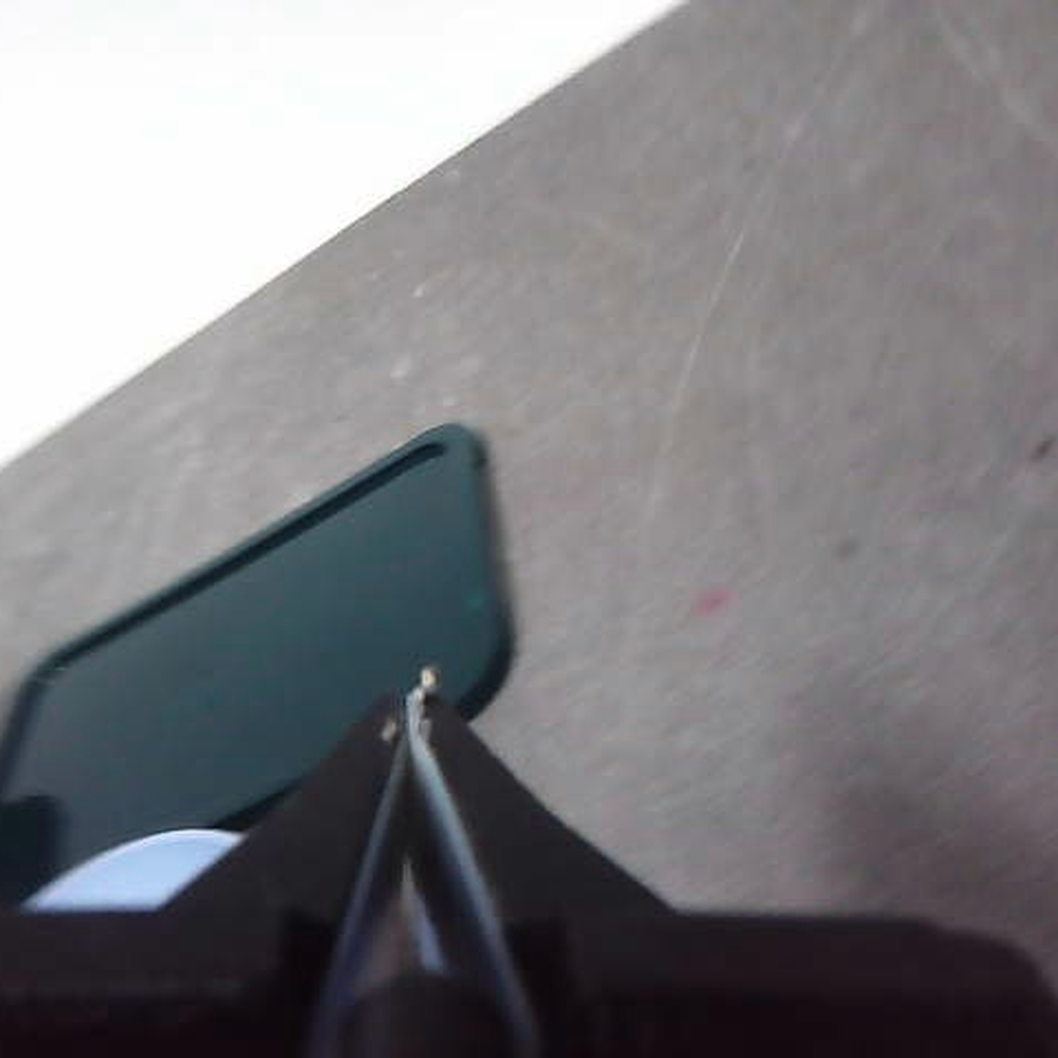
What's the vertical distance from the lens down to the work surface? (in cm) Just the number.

20.3

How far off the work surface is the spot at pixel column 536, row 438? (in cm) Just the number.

0.0

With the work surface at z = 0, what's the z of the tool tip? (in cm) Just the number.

12.1

